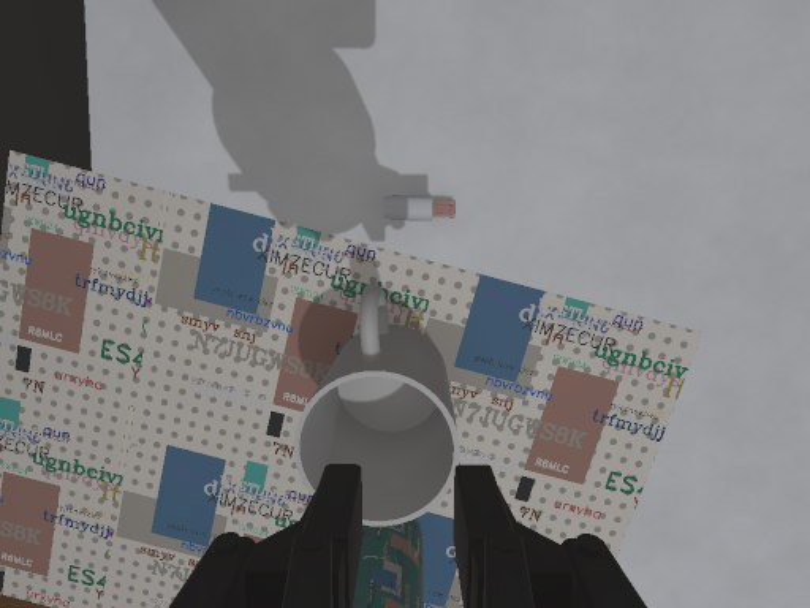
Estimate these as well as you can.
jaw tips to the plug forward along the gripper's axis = 20.6 centimetres
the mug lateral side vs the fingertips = left
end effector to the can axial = 15.4 centimetres
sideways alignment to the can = left: 1.0 centimetres
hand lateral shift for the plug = right: 0.6 centimetres
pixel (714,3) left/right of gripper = right
